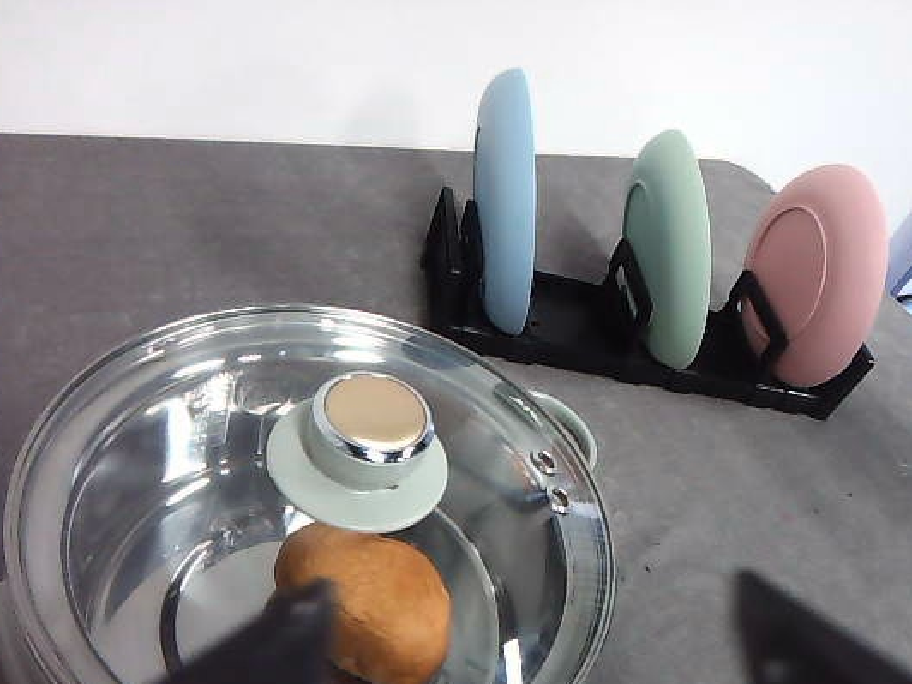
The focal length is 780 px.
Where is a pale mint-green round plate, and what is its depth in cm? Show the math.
Position in the image: (666, 220)
Edges: (658, 136), (677, 367)
Size in pixels = √((677 − 658)² + (367 − 136)²) = 232 px
Actual size ≈ 19.2 cm
Depth = focal length × actual size ÷ size in pixels = 780 × 19.2 ÷ 232 = 64.6 cm
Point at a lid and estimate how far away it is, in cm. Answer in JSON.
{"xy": [148, 518], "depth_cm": 37.1}
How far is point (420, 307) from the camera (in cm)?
67.0
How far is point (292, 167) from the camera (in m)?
0.752
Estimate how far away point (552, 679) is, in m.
0.315
